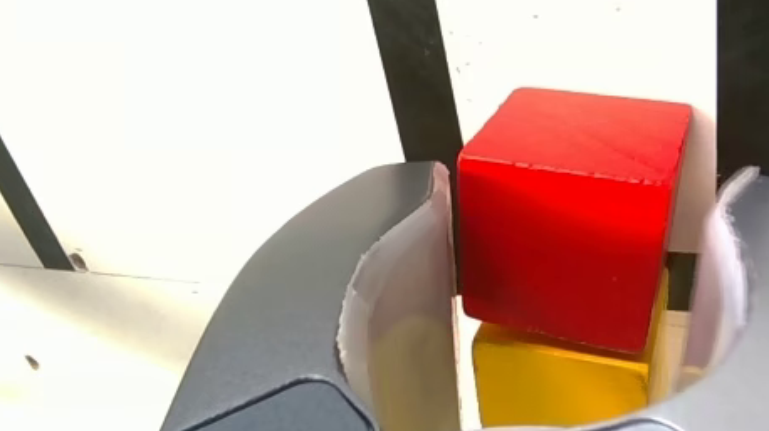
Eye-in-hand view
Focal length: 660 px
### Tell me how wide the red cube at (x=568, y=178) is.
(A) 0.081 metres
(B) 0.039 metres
(B)

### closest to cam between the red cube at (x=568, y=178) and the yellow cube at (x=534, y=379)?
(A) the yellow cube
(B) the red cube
(B)

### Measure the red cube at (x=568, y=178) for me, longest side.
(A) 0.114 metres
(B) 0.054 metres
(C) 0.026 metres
(B)

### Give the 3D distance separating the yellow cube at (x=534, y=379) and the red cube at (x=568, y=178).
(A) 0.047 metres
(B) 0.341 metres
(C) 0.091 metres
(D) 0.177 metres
(A)

